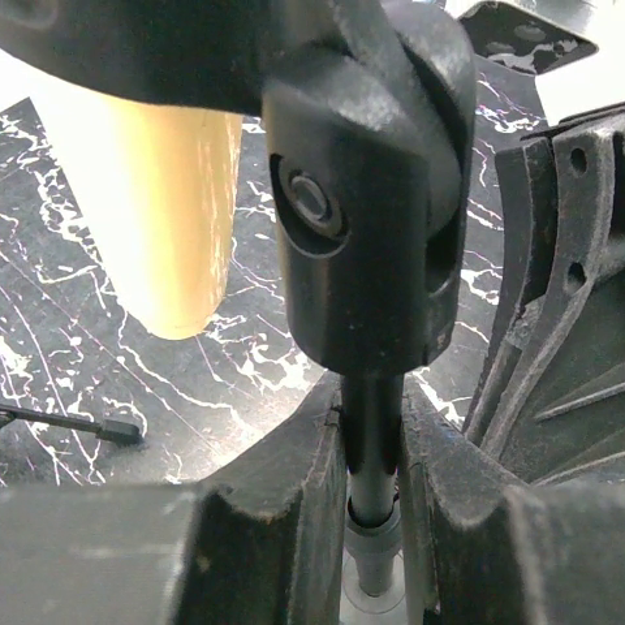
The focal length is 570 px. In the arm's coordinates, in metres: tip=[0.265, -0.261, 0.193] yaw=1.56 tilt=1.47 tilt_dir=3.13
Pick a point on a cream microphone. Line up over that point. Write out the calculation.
Cream microphone: pixel (149, 155)
Where the gripper would land: (372, 384)
Gap right in the picture ≈ -0.034 m
Gap up in the picture ≈ 0.002 m
Picture right, in the arm's axes = (cos(yaw), sin(yaw)) = (cos(1.56), sin(1.56)) = (0.011, 1.000)
Picture up, in the arm's axes = (-sin(yaw), cos(yaw)) = (-1.000, 0.011)
Move = gap right × picture right + gap up × picture up = -0.034 × (0.011, 1.000) + 0.002 × (-1.000, 0.011) = (-0.002, -0.034) m
Goal = tip + move = (0.265, -0.261) + (-0.002, -0.034) = (0.263, -0.295) m
Length of the move = √((-0.002)² + (-0.034)²) = 0.034 m
Lined up to begin with (within 0.02 m)? 0.034 ≥ 0.02, so no
